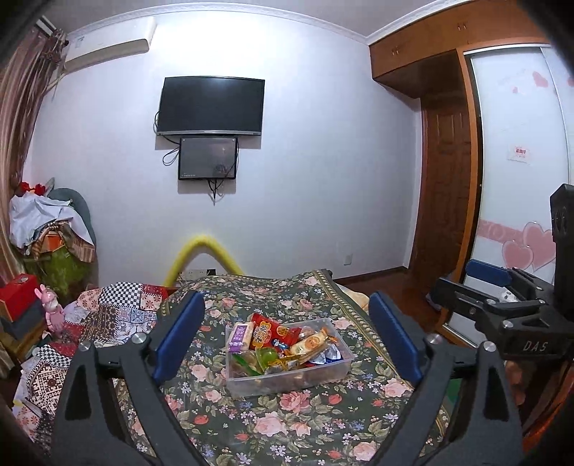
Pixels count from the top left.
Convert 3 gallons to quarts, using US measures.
Three US gallons equal 12 US quarts.

Where along the depth axis is the spot at pixel x=288, y=234, counting from the camera?
1.74m.

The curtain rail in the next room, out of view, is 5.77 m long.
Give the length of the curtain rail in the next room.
5.77 m

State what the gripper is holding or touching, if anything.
Nothing; its jaws are open.

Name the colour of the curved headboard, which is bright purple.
It's yellow, not purple.

how far away is the purple-white bar located at x=239, y=335 from the camera in this shot
0.41m.

From the camera, how far is the yellow biscuit pack located at x=310, y=342?
0.40m.

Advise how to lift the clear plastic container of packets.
Grip it firmly by its rim and keep it level so the packets don't spill out.

